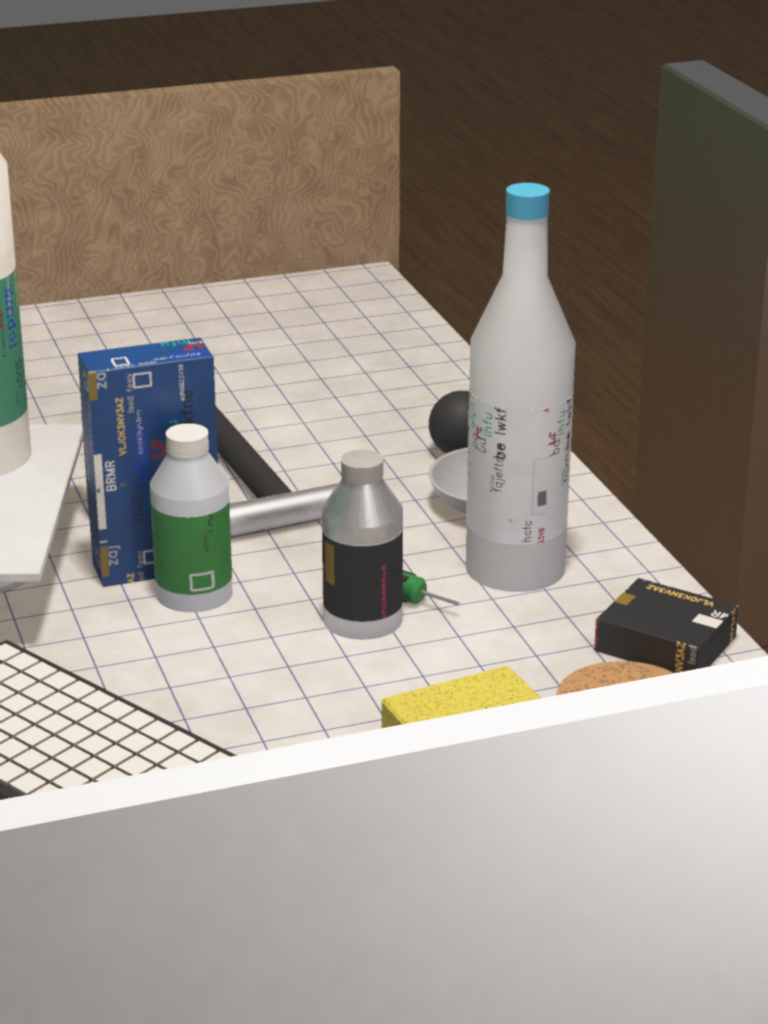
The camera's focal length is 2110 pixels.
### how far away is the bottle near column 362, row 551 from the camera in this shot
[1] 1.49m
[2] 0.70m
1

### Please report the distance between the lens and the spot at pixel column 510, row 818.
[1] 0.89m
[2] 1.47m
1

### Verify: the spot at pixel column 503, row 228 has smaller depth from the camera than the box near column 666, row 627.
[1] Yes
[2] No
2

### I need to know: is the spot at pixel column 85, row 436 nearer the camera than the spot at pixel column 453, row 109 is?
[1] No
[2] Yes
2

### Guess how far the spot at pixel column 502, row 410 is from the lens.
[1] 2.87m
[2] 1.52m
2

### Can you tell how far the spot at pixel column 161, row 166 is from the camera?
[1] 0.74m
[2] 2.07m
[3] 1.24m
2

### Work out how far the box near column 666, row 627 is from the bottle near column 362, row 551.
[1] 0.06m
[2] 0.11m
[3] 0.22m
[4] 0.43m
3

